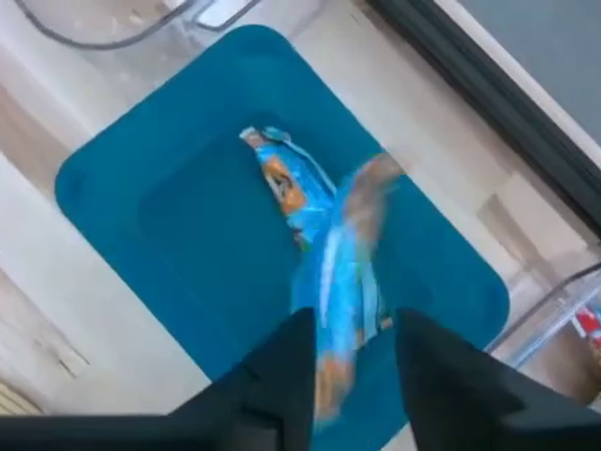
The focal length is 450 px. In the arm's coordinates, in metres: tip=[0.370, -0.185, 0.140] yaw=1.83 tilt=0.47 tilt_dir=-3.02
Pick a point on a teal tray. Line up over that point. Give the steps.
Teal tray: at (137, 205)
Going straight down, the gripper lands at: (316, 308)
Error right in the picture: about -0.102 m
Error up in the picture: about 0.057 m
Picture right, in the arm's axes = (cos(yaw), sin(yaw)) = (cos(1.83), sin(1.83)) = (-0.256, 0.967)
Picture up, in the arm's axes = (-sin(yaw), cos(yaw)) = (-0.967, -0.256)
Move = error right * picture right + error up * picture up = -0.102 * (-0.256, 0.967) + 0.057 * (-0.967, -0.256) = (-0.029, -0.113) m
Goal = tip + move = (0.370, -0.185) + (-0.029, -0.113) = (0.341, -0.298) m
Distance to move = sqrt((-0.029)^2 + (-0.113)^2) = 0.117 m
Lined up before moving (within 0.02 m)? 0.117 >= 0.02, so no
